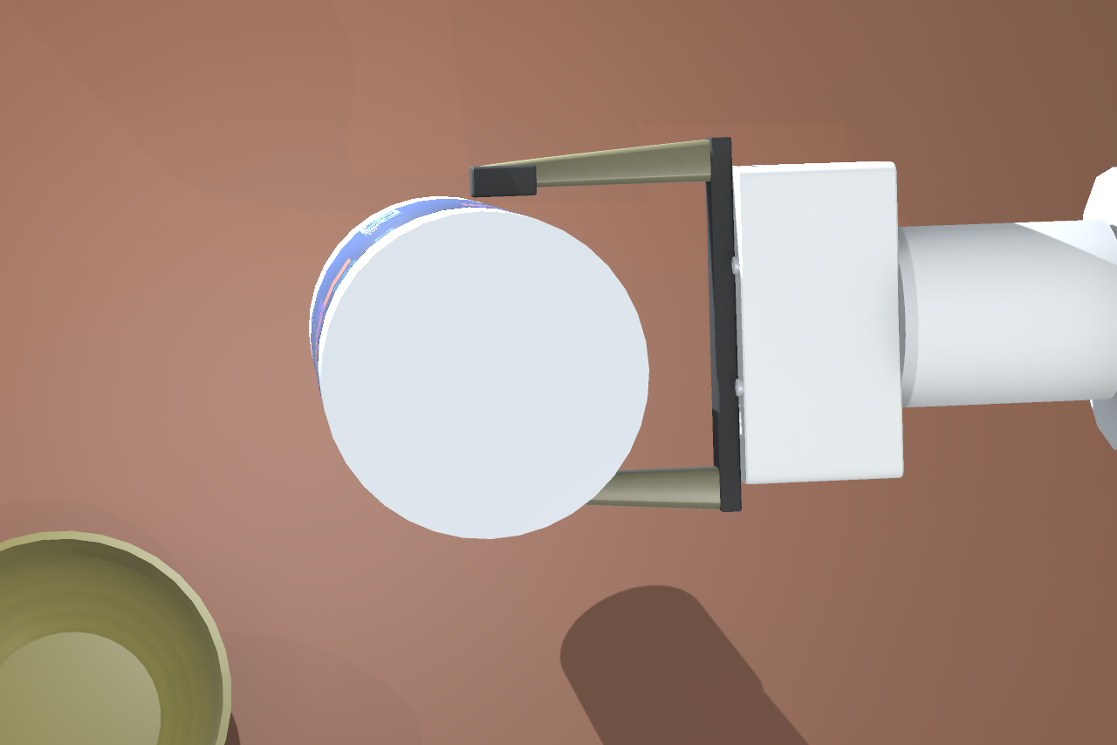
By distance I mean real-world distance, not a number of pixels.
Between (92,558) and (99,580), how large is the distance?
0.40 inches

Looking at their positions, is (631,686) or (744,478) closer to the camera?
(744,478)

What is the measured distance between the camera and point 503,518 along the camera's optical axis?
2.360 ft

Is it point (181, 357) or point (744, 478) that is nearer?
point (744, 478)

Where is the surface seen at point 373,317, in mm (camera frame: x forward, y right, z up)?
(713, -43, 13)

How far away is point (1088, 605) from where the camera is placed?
1.136m

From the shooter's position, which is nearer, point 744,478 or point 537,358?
point 537,358

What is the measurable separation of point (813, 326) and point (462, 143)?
36.7 centimetres

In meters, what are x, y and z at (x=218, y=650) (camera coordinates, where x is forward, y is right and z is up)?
(1.102, -0.121, -0.099)

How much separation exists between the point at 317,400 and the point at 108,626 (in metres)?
0.116

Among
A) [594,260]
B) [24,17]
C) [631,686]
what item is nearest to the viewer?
[594,260]

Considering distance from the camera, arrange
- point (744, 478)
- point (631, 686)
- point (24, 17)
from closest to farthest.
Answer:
point (744, 478), point (631, 686), point (24, 17)

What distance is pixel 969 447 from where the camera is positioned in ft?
3.796

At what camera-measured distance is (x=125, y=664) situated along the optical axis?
1133 mm

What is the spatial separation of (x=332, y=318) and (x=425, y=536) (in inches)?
17.49

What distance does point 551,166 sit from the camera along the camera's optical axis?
861 mm

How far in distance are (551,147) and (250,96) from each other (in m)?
0.119

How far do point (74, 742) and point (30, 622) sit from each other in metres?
0.048

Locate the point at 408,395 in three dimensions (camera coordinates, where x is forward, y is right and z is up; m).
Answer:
(0.715, -0.034, -0.005)

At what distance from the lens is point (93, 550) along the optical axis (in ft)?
3.673

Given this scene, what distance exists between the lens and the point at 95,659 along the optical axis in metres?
1.133

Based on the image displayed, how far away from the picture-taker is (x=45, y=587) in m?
1.131

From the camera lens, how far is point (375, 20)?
1221 mm
